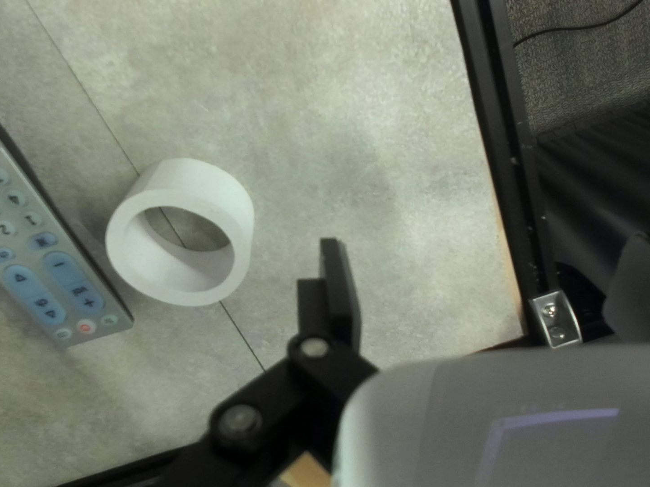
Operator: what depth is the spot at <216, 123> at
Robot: 23.4cm
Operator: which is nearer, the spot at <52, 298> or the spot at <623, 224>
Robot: the spot at <52, 298>
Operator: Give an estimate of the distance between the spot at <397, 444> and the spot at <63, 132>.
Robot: 22.5cm
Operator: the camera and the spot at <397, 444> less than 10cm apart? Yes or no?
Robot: yes
